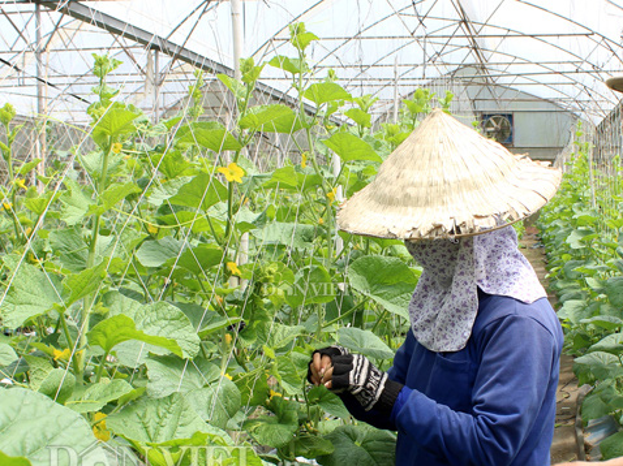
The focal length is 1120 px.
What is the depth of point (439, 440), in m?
2.065
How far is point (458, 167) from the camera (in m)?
2.197
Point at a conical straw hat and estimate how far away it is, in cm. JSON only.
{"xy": [447, 185], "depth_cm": 217.8}
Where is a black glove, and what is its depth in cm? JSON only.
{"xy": [361, 379], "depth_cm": 210.8}
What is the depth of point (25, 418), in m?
1.403
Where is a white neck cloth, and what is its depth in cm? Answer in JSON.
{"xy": [463, 283], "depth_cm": 213.5}
